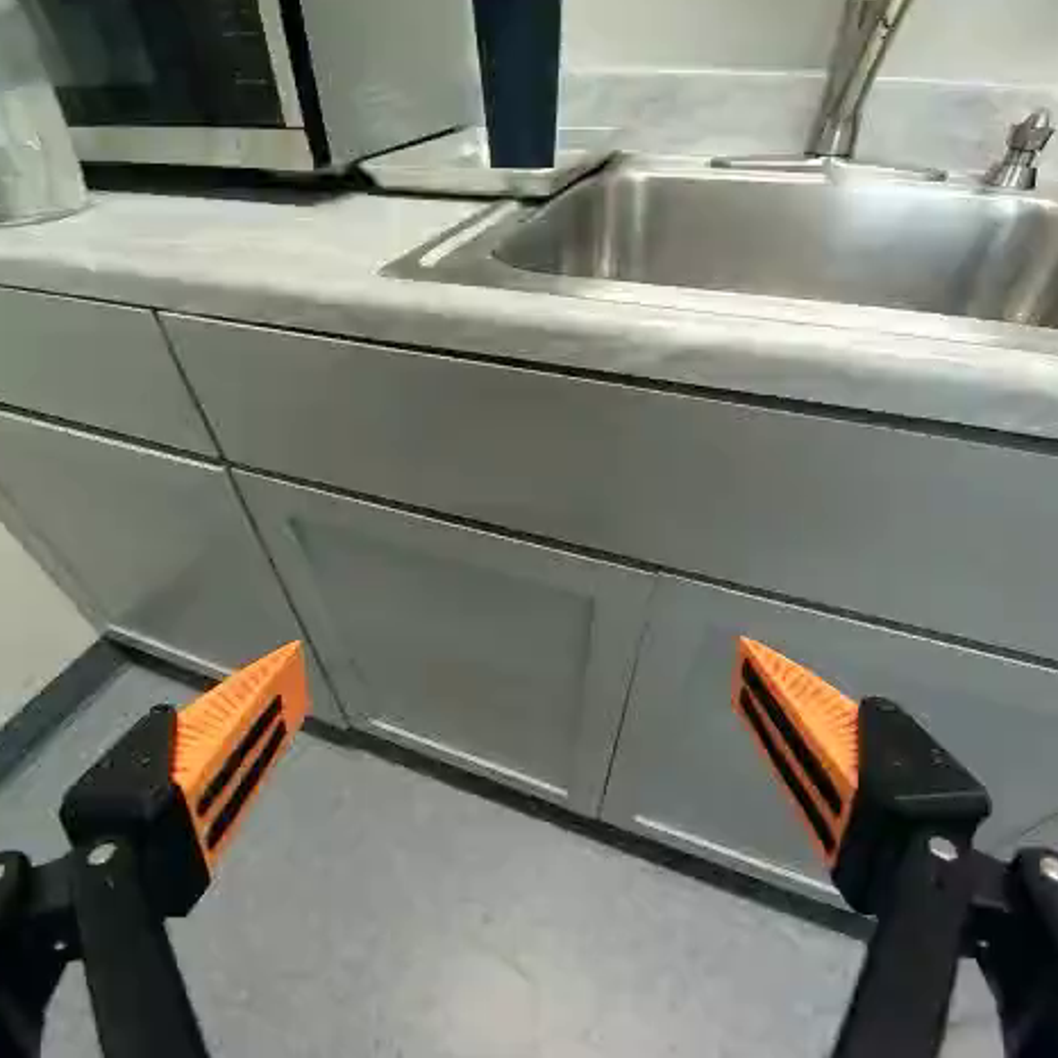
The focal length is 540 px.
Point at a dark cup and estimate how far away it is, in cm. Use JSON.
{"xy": [518, 7], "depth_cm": 48.5}
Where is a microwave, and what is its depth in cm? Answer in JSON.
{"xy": [225, 69], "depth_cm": 49.9}
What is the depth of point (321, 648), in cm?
77.9
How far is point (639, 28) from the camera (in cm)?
69.6
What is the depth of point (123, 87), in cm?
54.7
